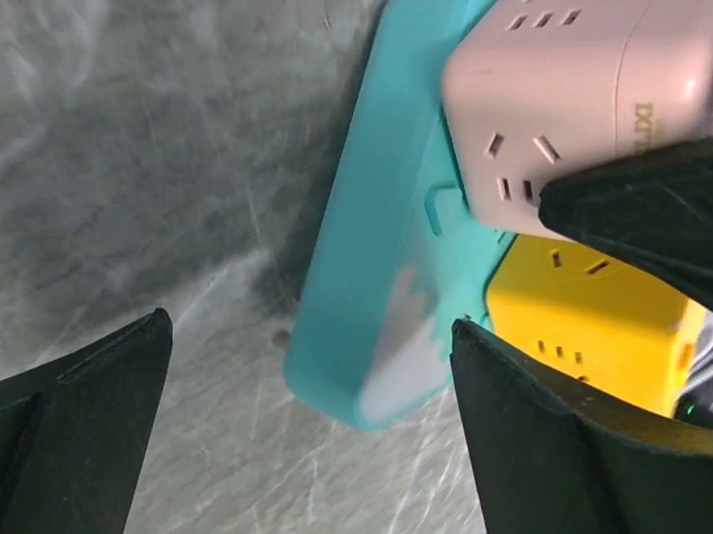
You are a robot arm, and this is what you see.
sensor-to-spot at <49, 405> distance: 3.3 inches
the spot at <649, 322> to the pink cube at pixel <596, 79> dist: 3.0 inches
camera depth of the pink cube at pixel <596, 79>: 4.3 inches
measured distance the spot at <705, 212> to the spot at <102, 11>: 5.6 inches
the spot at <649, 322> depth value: 5.9 inches
